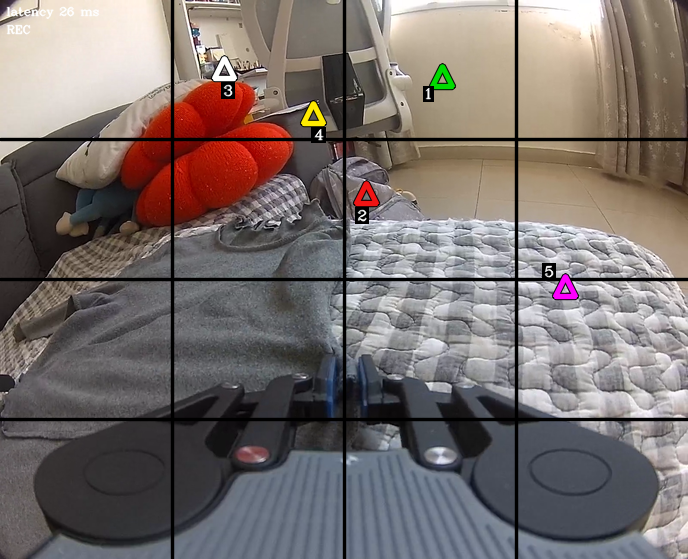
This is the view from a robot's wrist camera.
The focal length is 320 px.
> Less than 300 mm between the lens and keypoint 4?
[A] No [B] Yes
A
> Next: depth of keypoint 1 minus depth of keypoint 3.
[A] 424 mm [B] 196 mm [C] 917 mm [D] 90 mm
A
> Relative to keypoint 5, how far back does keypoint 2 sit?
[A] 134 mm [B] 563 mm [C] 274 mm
B
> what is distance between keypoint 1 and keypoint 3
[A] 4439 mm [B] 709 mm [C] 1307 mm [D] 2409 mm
C
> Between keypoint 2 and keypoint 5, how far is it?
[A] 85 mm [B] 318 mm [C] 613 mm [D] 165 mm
C
